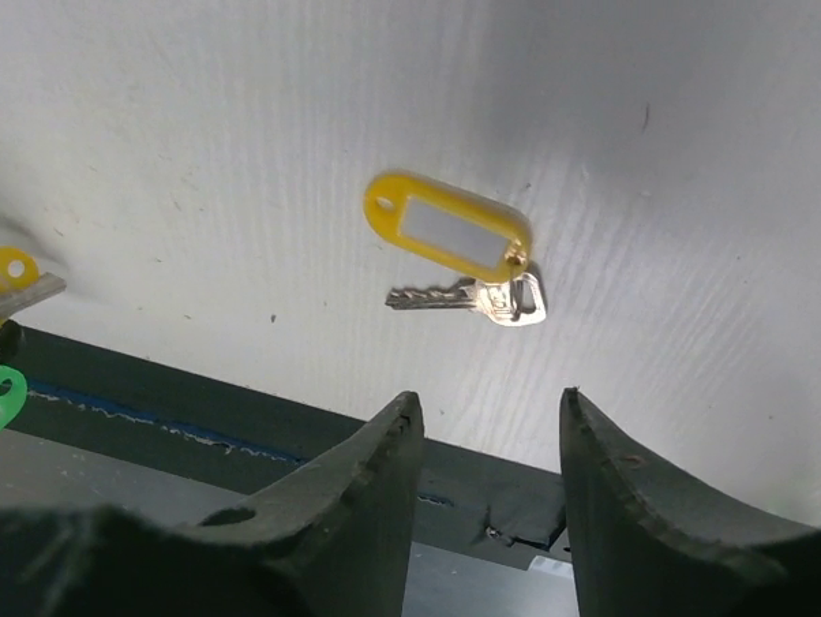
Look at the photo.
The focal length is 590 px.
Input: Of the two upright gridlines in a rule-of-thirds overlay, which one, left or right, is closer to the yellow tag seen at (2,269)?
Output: Left.
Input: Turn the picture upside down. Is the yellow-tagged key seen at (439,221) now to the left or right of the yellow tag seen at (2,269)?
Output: Left.
